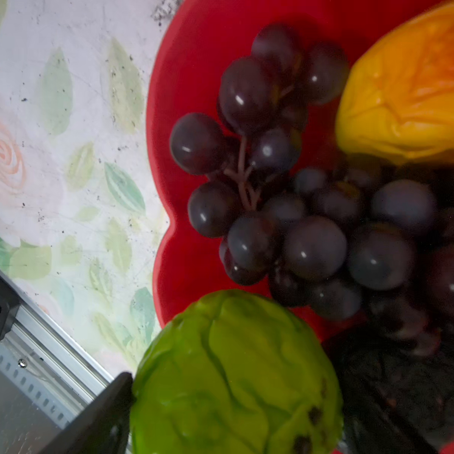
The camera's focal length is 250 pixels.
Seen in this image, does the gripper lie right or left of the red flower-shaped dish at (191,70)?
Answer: right
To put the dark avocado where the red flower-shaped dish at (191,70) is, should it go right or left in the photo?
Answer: left
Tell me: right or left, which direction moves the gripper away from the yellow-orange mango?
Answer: left
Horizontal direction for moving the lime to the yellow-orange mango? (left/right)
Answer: right
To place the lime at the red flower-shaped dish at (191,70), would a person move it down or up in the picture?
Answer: up
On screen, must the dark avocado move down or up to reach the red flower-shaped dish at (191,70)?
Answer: up
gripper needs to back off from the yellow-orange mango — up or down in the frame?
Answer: down
